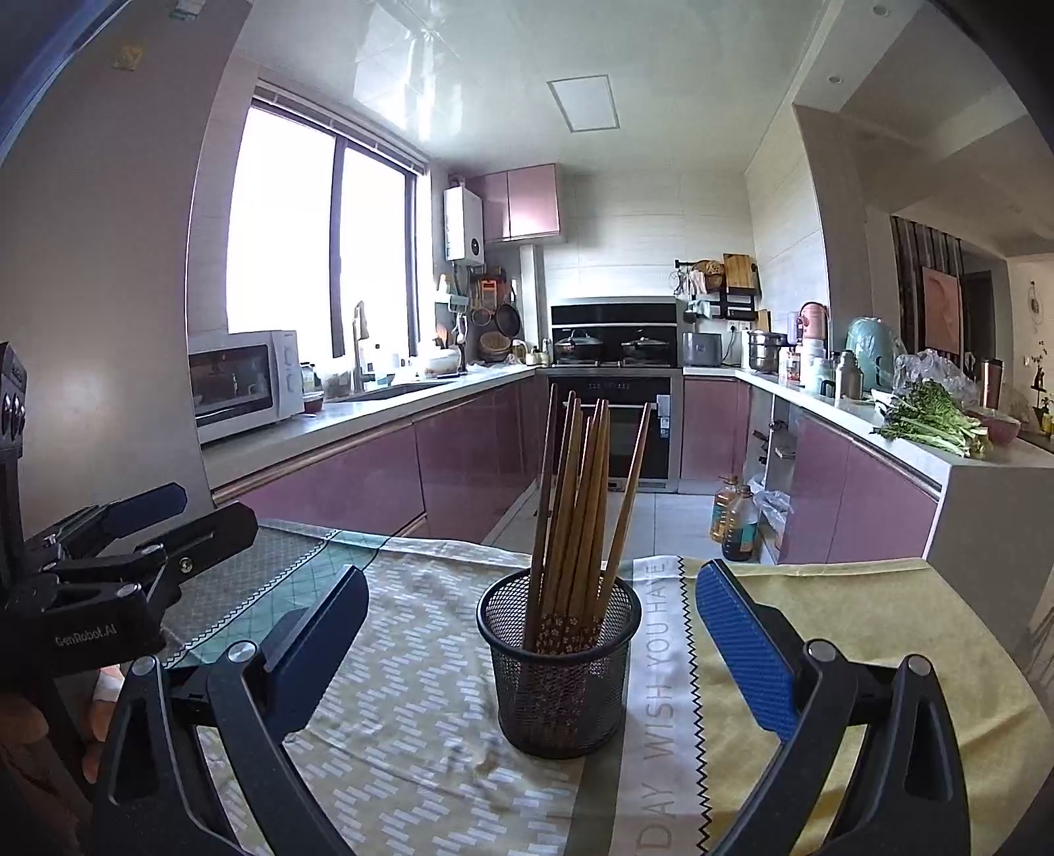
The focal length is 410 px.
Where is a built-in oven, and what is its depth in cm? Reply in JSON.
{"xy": [638, 388], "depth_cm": 236.1}
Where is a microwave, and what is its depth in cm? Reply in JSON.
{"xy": [247, 382], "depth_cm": 81.7}
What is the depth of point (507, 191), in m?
2.47
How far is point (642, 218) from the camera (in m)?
2.52
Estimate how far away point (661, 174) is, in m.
2.37
